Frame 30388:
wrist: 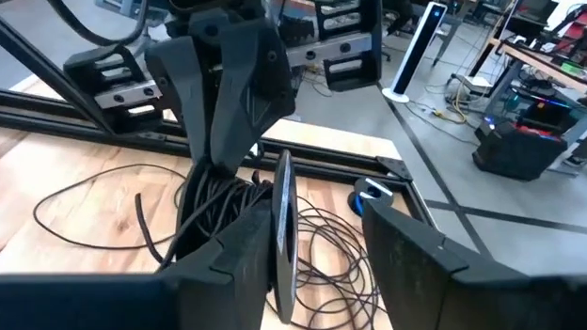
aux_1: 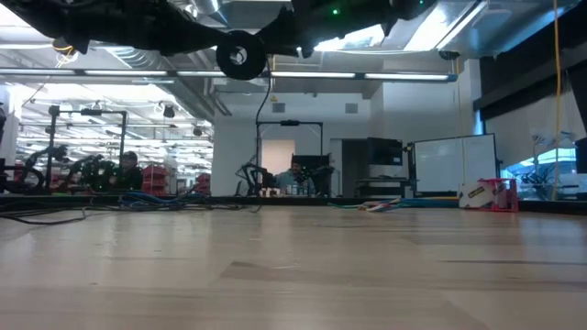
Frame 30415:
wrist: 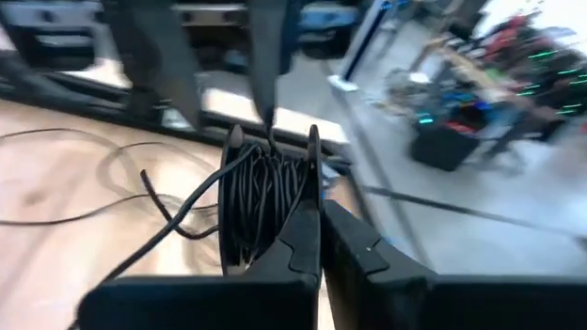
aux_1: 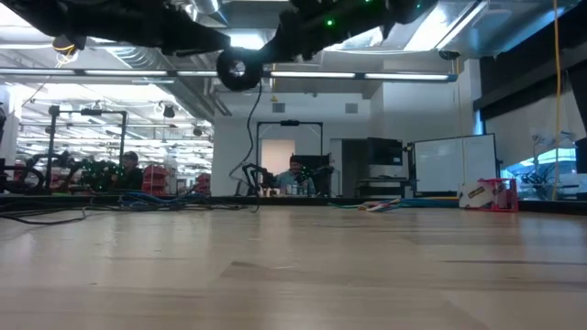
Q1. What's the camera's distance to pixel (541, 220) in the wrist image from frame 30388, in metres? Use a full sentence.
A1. By my estimate, pixel (541, 220) in the wrist image from frame 30388 is 2.10 m from the camera.

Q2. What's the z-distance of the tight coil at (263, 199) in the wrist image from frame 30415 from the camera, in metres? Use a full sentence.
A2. The camera is separated from the tight coil at (263, 199) in the wrist image from frame 30415 by 0.11 m.

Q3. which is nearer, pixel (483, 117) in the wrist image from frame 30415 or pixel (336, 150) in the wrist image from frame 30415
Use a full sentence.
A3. Comparing pixel (483, 117) in the wrist image from frame 30415 with pixel (336, 150) in the wrist image from frame 30415, the nearer to the camera is pixel (336, 150) in the wrist image from frame 30415.

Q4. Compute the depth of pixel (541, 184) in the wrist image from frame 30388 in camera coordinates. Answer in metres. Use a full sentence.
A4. From where the picture was taken, pixel (541, 184) in the wrist image from frame 30388 is about 2.53 m away.

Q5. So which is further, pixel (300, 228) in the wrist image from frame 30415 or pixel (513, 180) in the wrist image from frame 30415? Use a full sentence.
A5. Out of pixel (300, 228) in the wrist image from frame 30415 and pixel (513, 180) in the wrist image from frame 30415, the one further from the camera is pixel (513, 180) in the wrist image from frame 30415.

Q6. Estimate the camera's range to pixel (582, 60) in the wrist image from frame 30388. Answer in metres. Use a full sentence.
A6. Relative to the camera, pixel (582, 60) in the wrist image from frame 30388 sits at a depth of 2.65 m.

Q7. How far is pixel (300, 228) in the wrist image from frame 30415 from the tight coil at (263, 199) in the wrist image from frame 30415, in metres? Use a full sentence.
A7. Between pixel (300, 228) in the wrist image from frame 30415 and the tight coil at (263, 199) in the wrist image from frame 30415, the distance is 0.04 m.

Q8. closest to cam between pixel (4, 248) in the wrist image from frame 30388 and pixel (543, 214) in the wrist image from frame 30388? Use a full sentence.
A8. Depth-wise, of pixel (4, 248) in the wrist image from frame 30388 and pixel (543, 214) in the wrist image from frame 30388, the nearer is pixel (4, 248) in the wrist image from frame 30388.

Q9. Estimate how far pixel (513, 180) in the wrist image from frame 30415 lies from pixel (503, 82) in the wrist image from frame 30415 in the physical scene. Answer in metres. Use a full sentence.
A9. Measured in 3D, the distance from pixel (503, 82) in the wrist image from frame 30415 to pixel (513, 180) in the wrist image from frame 30415 is 1.12 m.

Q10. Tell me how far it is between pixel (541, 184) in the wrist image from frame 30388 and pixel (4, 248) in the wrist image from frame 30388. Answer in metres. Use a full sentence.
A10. The actual distance between pixel (541, 184) in the wrist image from frame 30388 and pixel (4, 248) in the wrist image from frame 30388 is close to 3.25 m.

